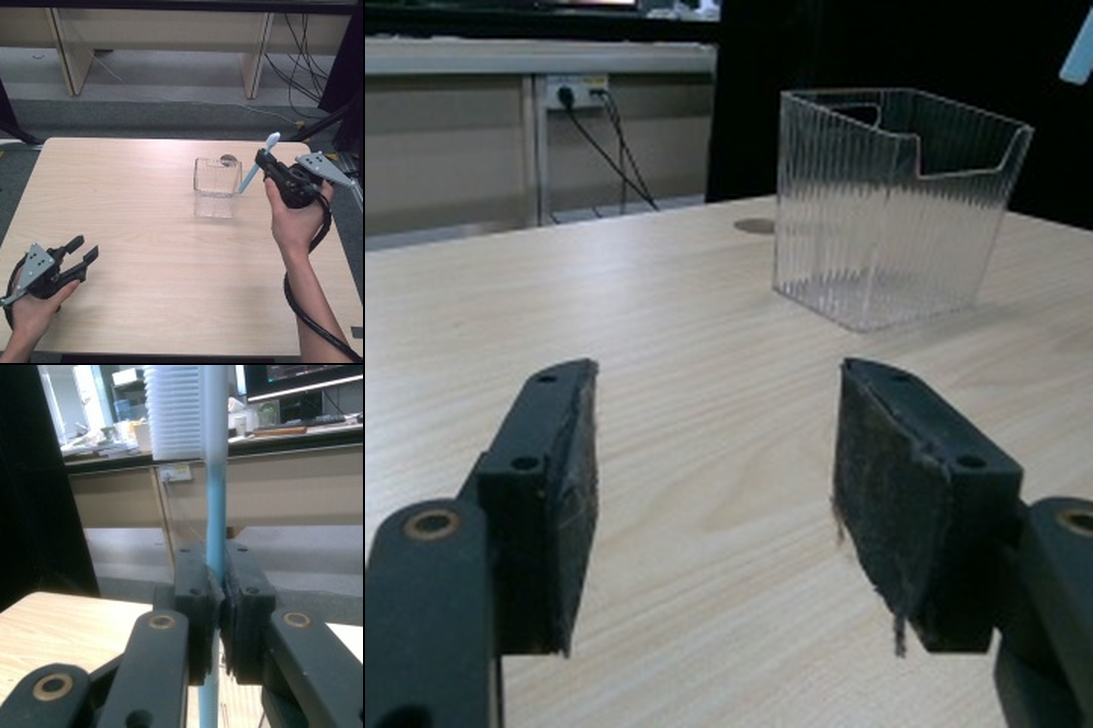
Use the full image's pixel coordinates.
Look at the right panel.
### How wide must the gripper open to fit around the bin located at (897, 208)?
About 12.4 cm.

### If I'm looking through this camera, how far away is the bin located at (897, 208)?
About 31.9 cm.

